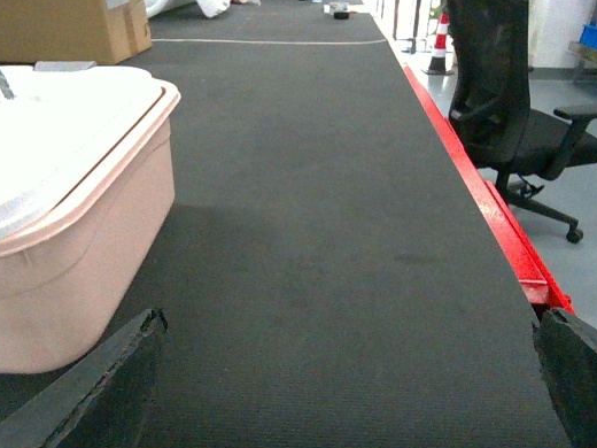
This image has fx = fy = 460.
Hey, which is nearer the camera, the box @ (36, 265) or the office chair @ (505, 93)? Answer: the box
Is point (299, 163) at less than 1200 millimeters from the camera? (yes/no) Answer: yes
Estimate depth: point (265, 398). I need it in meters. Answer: around 0.345 meters
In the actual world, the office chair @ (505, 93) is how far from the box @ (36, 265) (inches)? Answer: around 62.0 inches
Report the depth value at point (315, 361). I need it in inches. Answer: around 14.6 inches
